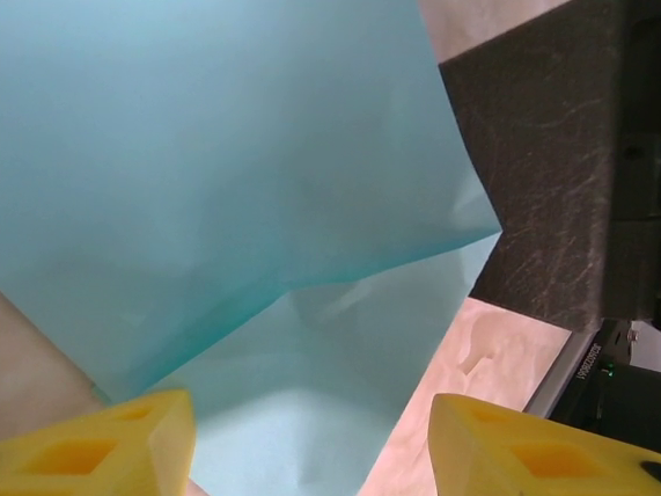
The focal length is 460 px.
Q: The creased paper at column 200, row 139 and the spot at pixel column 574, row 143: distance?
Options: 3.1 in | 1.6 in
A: 3.1 in
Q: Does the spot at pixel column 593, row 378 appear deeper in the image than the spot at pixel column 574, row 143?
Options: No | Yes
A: Yes
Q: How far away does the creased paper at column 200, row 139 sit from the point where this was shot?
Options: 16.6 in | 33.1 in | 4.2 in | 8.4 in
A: 4.2 in
